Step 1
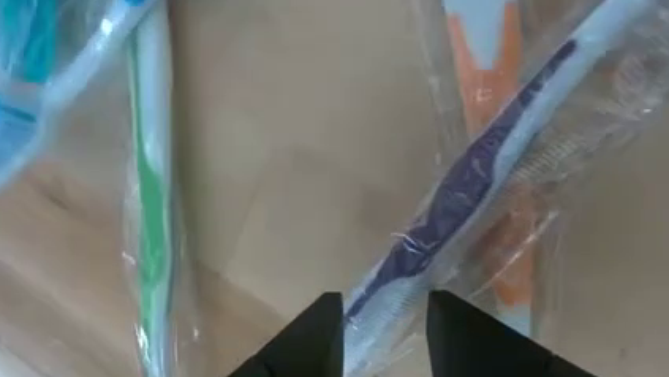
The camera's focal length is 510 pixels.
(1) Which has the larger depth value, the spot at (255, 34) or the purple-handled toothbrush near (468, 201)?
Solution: The spot at (255, 34) is further away.
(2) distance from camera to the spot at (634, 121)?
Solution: 9.9 cm or so.
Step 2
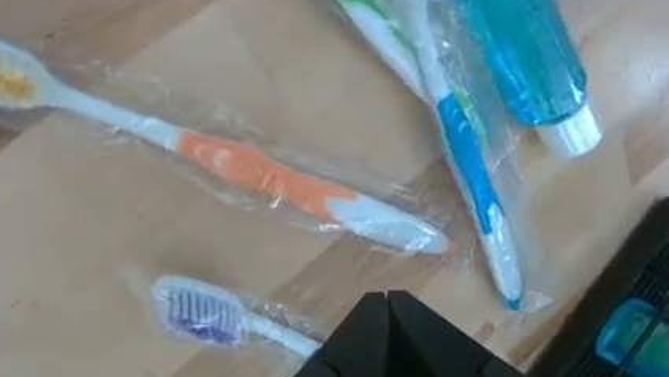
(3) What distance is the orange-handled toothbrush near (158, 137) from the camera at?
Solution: It's roughly 14.7 cm from the lens.
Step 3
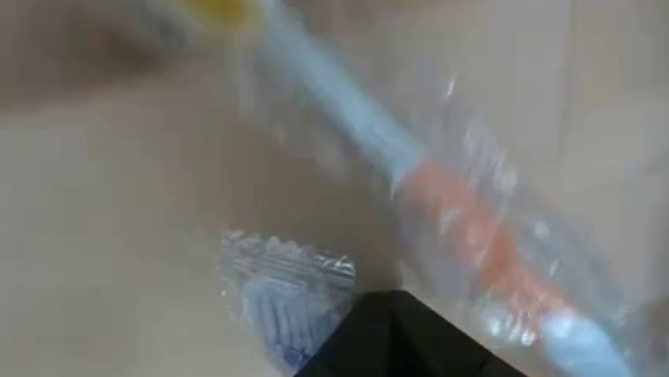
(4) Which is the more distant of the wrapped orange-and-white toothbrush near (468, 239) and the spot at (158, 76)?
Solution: Looks like the wrapped orange-and-white toothbrush near (468, 239).
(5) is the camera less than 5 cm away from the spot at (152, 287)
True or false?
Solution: False
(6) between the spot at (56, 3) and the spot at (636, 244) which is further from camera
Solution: The spot at (636, 244) is further.
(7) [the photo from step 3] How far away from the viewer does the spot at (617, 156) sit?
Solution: Approximately 9.6 cm.
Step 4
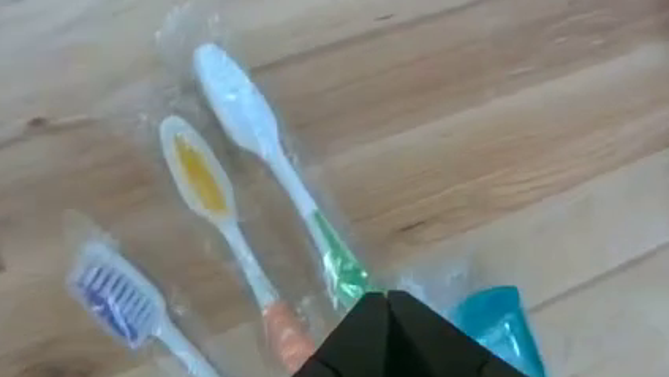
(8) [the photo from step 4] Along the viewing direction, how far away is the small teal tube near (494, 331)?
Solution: The depth is 18.1 cm.
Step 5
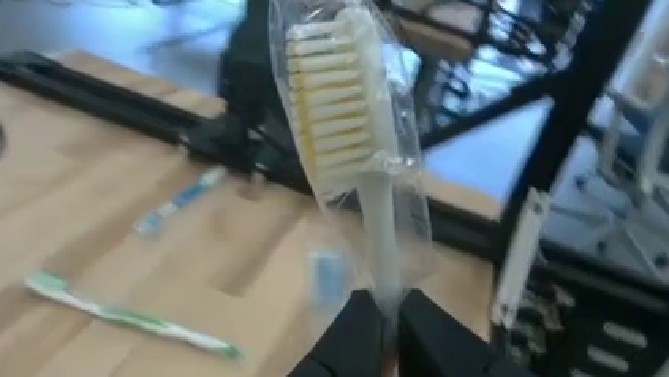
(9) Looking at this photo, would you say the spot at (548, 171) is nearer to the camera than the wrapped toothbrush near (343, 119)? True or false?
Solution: False
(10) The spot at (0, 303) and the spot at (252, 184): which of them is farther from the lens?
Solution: That's the spot at (252, 184).
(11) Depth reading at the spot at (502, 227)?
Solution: The depth is 59.5 cm.
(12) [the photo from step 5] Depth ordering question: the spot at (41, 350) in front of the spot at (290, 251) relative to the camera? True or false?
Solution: True
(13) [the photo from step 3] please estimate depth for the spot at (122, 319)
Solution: The depth is 9.2 cm.
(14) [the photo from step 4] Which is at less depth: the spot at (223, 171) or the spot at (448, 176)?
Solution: The spot at (223, 171) is the nearer one.
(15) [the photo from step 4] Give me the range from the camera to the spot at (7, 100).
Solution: It's 13.7 cm away.
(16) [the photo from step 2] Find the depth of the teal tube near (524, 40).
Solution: It's roughly 17.1 cm from the lens.
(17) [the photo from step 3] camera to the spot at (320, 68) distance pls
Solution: It's about 7.9 cm away.
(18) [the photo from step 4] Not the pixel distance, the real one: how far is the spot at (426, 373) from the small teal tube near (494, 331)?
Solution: They're about 12.2 cm apart.
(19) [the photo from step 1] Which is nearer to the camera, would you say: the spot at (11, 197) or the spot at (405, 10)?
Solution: The spot at (405, 10) is closest.
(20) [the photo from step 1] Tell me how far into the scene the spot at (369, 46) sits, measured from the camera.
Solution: Somewhere near 11.6 cm.
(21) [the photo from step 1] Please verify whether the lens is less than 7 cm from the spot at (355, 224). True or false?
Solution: False
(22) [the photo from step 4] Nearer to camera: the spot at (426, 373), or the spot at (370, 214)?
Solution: The spot at (426, 373).
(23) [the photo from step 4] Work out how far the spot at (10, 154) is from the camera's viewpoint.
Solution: About 14.0 cm.
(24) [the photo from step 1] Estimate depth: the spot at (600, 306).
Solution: The spot at (600, 306) sits about 10.7 cm away.
